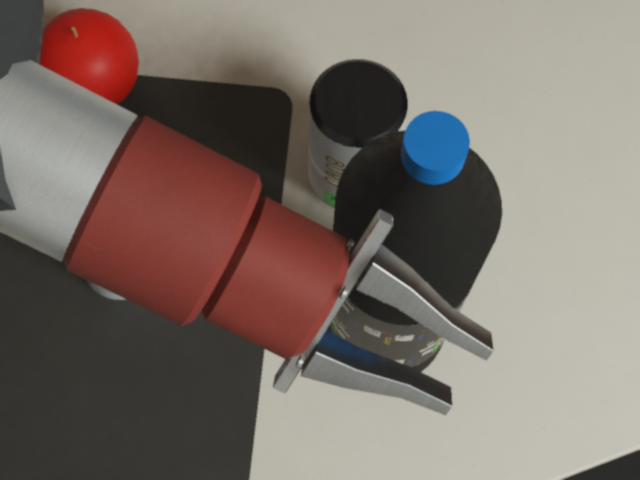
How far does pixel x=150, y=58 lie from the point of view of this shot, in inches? Approximately 33 inches
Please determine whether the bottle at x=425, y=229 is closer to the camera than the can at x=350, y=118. Yes
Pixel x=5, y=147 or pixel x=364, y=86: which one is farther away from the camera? Pixel x=364, y=86
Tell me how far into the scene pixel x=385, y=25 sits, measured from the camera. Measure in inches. Approximately 34 inches
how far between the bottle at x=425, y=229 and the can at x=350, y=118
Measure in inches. Approximately 8 inches
